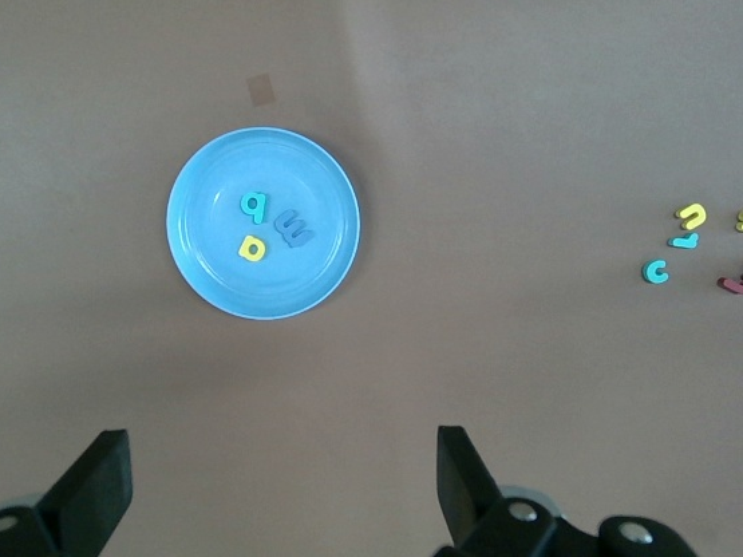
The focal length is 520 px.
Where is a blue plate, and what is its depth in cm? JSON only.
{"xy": [208, 283], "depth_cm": 54.7}
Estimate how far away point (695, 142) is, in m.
0.538
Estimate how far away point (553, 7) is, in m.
0.521
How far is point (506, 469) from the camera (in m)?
0.589
